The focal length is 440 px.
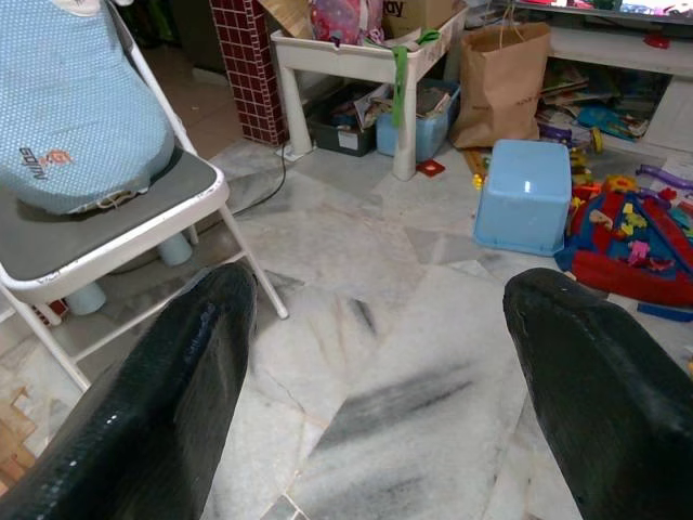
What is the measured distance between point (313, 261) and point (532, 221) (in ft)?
1.971

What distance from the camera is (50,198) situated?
28.63 inches

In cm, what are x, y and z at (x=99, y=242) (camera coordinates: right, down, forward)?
(-39.8, -2.3, 71.5)

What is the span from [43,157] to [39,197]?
0.066 metres

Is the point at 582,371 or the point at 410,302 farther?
the point at 410,302

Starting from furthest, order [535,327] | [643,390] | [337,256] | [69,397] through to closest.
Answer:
[337,256], [69,397], [535,327], [643,390]

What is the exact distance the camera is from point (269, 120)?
1.623 metres

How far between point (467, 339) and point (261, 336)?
49.4cm

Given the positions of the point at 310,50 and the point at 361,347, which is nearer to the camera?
the point at 361,347

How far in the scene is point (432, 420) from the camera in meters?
0.897

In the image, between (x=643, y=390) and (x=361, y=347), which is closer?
(x=643, y=390)

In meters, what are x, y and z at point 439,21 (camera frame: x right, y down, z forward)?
(0.298, -0.725, 1.339)

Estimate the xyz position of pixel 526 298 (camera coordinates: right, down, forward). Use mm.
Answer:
(39, 9, 91)

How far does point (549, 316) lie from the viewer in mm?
81

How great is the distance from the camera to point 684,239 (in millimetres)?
1150

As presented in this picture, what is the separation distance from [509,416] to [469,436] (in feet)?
0.315

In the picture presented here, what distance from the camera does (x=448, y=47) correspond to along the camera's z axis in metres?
1.425

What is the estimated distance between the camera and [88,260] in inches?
27.25

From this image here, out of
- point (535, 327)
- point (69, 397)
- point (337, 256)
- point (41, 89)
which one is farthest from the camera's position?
point (337, 256)

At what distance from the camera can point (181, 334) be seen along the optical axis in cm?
6.8

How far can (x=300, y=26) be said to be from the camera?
1412mm

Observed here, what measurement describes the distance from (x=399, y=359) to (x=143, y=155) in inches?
26.69

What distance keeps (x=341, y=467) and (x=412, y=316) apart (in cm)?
39.4
